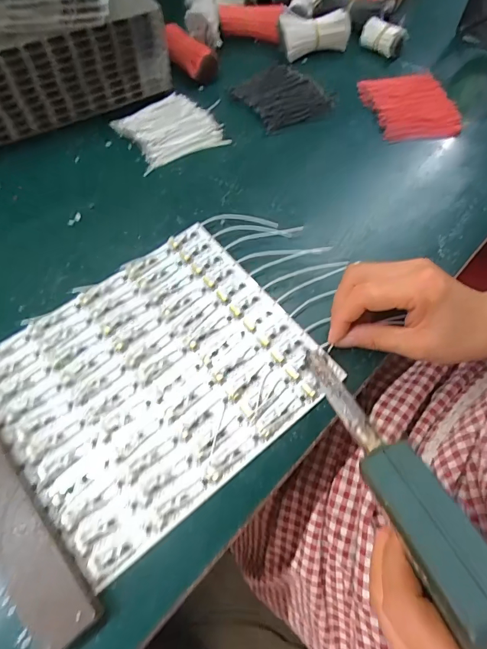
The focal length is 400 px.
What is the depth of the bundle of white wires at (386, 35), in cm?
50.1
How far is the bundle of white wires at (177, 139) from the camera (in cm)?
44.8
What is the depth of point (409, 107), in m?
0.46
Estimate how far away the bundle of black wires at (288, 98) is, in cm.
47.5
